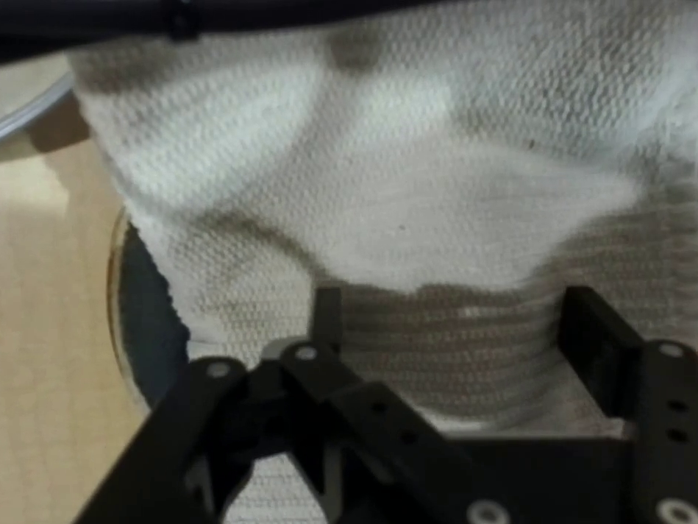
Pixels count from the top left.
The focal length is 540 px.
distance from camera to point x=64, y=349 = 189mm
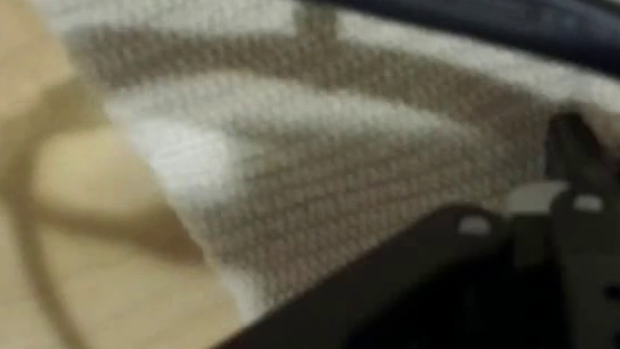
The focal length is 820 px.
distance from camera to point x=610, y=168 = 142mm
